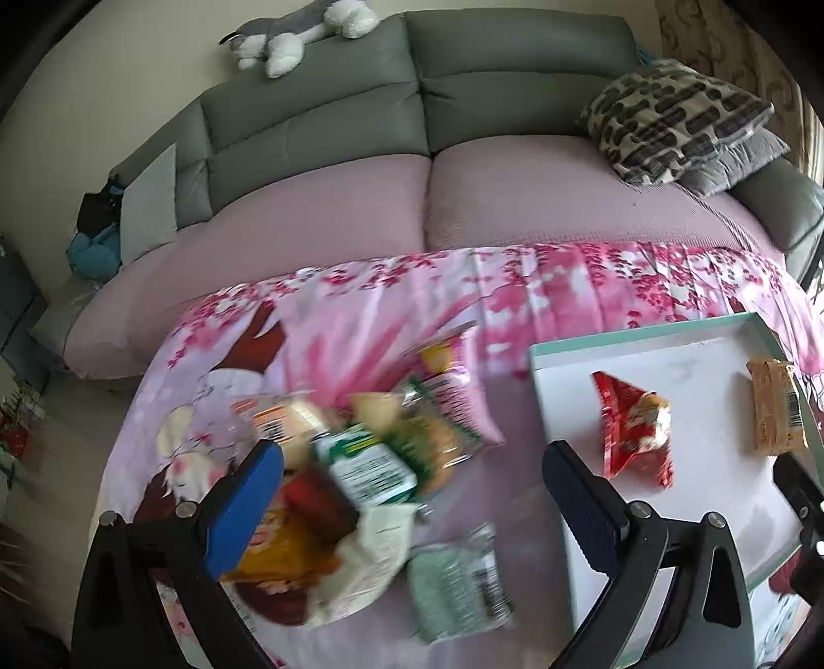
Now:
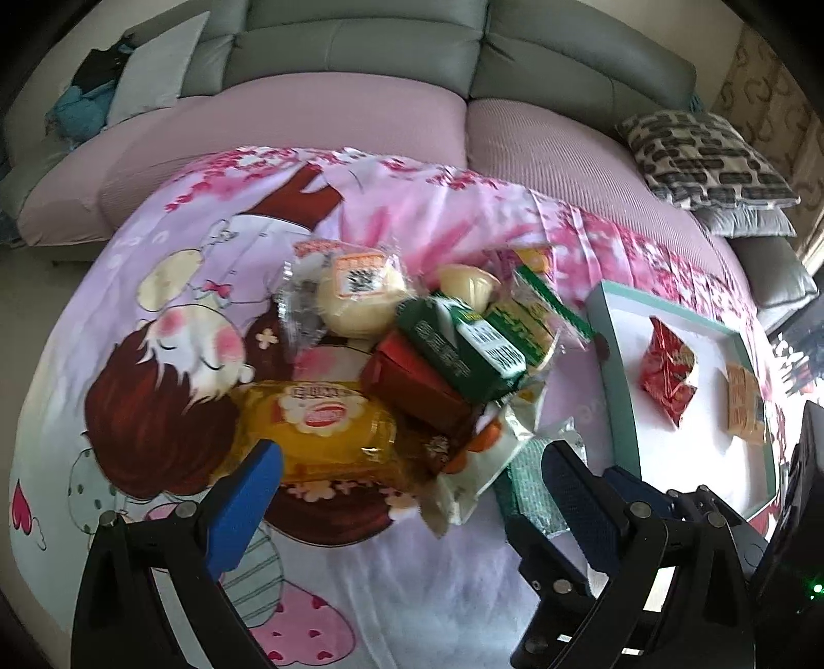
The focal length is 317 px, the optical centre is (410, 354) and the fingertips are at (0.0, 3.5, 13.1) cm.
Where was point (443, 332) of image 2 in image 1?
[324, 471]
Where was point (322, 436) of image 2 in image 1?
[254, 553]
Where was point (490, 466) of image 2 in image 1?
[336, 585]
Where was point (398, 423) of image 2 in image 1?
[307, 542]
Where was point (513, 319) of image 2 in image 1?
[402, 438]
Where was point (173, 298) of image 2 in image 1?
[177, 447]
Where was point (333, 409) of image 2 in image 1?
[262, 533]
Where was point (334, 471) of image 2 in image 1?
[266, 578]
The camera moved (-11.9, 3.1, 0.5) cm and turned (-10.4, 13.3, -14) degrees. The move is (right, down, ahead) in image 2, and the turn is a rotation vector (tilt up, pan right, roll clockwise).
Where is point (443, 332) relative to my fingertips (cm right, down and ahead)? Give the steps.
Same point in image 1: (324, 471)
Lens distortion: small
With the camera's turn undone = (324, 471) rotated by (10.4, -13.3, 14) degrees = (223, 384)
Shift in x = 223 − 443 = -220 px
Pixels from centre = 223 − 410 = -187 px
Depth = (focal length × move right − pixels from centre × move ahead) ÷ shift = (317 × (-11.9) − (-187) × 0.5) ÷ (-220) = (-3772.3 − (-93.5)) ÷ (-220) = -3678.8 ÷ (-220) = 16.7 cm
Right of the camera = (x − centre x) × depth ÷ focal length = (443 − 410) × 16.7 ÷ 317 = 1.7 cm
Down from the camera = (y − centre y) × depth ÷ focal length = (332 − 354) × 16.7 ÷ 317 = -1.2 cm
Offset = (right, down, depth) − fingertips = (1.7, -1.2, 16.7) − (0.0, 3.5, 13.1) = (1.7, -4.7, 3.6) cm
Between the fingers? no
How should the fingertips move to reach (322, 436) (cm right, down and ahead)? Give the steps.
Same point in image 1: (254, 553)
Lens distortion: too large to triangulate
Depth by eye ≈ 13.8 cm
Right of the camera ≈ -4.0 cm
Down from the camera ≈ 3.8 cm
Offset = (right, down, depth) − fingertips = (-4.0, 3.8, 13.8) − (0.0, 3.5, 13.1) = (-4.0, 0.3, 0.7) cm
Between the fingers? maybe
